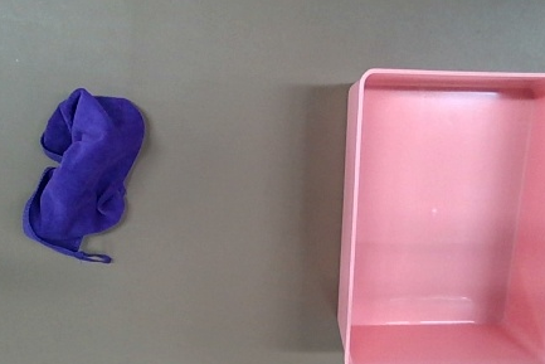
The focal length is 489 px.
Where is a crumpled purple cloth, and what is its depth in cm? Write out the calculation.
Position in the image: (82, 177)
Opposite edges: (61, 252), (103, 96)
Size in the image = √((103 - 61)² + (252 - 96)²) = 162 px
Actual size ≈ 18.5 cm
Depth = focal length · actual size / size in the image = 489 · 18.5 / 162 = 55.8 cm
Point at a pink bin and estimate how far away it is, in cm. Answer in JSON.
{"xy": [349, 221], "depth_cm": 53.2}
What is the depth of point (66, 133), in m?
0.54
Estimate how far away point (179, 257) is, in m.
0.60
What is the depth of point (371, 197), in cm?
58.7
